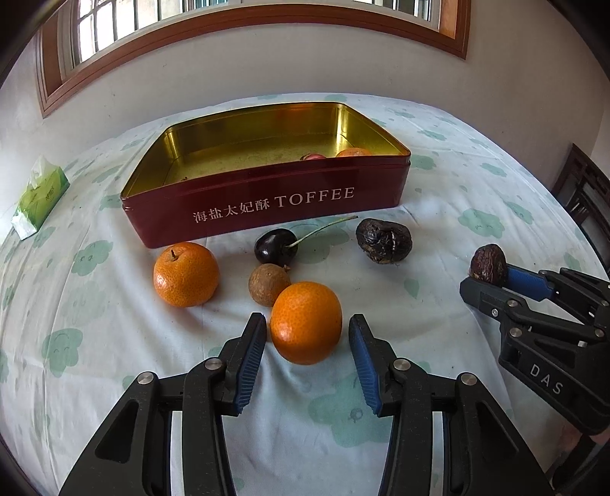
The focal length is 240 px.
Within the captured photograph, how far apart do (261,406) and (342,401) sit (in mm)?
40

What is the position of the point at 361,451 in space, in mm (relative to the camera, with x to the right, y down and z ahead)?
(26, 93, 83)

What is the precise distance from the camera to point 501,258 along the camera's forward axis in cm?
12.1

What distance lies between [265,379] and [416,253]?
5.25 inches

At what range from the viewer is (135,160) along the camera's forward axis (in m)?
0.28

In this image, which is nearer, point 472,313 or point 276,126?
point 472,313

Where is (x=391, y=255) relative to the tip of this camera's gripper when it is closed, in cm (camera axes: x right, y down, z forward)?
(5.2, -3.7, 0.8)

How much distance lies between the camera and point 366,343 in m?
0.09

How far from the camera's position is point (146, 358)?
10.8cm

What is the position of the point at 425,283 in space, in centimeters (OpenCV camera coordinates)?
(8.1, 1.7, 14.5)

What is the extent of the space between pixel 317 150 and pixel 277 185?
0.459ft

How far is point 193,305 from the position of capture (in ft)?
0.41

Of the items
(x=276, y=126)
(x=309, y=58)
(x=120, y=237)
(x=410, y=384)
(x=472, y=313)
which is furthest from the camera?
(x=309, y=58)

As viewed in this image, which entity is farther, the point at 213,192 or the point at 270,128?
the point at 270,128

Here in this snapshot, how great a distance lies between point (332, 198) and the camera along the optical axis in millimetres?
175

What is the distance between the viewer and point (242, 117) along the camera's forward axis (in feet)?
0.84

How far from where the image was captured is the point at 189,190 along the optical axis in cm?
13.8

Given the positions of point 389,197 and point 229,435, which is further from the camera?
point 389,197

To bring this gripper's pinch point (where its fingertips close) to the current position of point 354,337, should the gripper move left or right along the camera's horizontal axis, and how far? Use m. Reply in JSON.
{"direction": "right", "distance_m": 0.022}

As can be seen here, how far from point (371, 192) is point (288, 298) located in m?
0.12

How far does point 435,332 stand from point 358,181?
0.12 metres

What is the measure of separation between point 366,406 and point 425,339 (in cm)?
5.3

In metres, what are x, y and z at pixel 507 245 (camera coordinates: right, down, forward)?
(0.201, -0.013, 0.171)

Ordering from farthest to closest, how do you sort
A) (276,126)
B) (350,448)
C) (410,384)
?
(276,126), (350,448), (410,384)

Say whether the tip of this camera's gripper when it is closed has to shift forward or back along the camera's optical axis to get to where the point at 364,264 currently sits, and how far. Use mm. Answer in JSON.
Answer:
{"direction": "forward", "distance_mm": 25}

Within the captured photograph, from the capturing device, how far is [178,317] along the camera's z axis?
0.13m

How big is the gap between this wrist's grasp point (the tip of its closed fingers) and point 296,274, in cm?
3.2
